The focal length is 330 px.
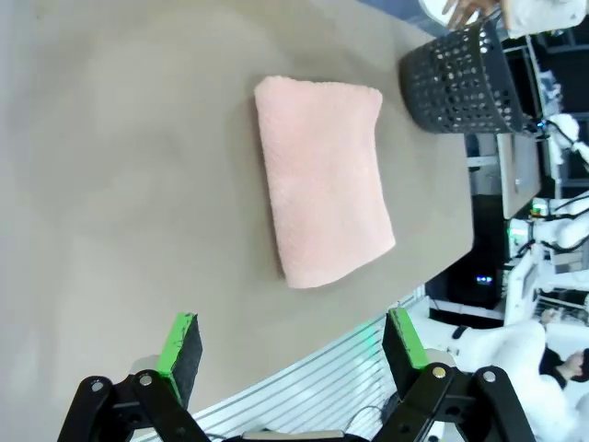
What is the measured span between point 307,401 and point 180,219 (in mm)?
526

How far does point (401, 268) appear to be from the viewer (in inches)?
24.39

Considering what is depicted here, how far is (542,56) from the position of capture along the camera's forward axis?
303.7 cm

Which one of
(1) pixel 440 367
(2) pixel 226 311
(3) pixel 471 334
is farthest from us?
(3) pixel 471 334

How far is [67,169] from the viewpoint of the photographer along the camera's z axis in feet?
0.894

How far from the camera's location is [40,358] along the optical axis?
0.247 meters

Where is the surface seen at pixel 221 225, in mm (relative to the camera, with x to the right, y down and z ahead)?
(-84, -2, 384)

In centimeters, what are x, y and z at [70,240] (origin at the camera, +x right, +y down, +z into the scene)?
(-21.8, 1.4, 27.6)

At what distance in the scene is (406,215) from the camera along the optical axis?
0.627 metres

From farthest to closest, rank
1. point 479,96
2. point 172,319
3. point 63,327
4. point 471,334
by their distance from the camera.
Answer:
1. point 471,334
2. point 479,96
3. point 172,319
4. point 63,327

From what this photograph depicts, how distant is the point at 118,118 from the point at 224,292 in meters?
0.231

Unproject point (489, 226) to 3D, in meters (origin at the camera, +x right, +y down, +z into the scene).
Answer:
(1.049, -0.003, 1.588)

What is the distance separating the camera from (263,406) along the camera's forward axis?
59.3 cm

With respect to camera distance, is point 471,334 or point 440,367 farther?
point 471,334

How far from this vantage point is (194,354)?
0.417 feet

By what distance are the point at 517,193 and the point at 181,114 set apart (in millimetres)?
1874

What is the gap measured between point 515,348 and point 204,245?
0.711 meters

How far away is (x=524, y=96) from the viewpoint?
302.8cm

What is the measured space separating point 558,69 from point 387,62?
427.1 cm

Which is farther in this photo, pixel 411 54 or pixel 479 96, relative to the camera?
pixel 411 54

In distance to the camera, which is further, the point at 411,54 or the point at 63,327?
the point at 411,54

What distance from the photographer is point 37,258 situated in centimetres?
25.3

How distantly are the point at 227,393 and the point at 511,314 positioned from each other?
1781 mm
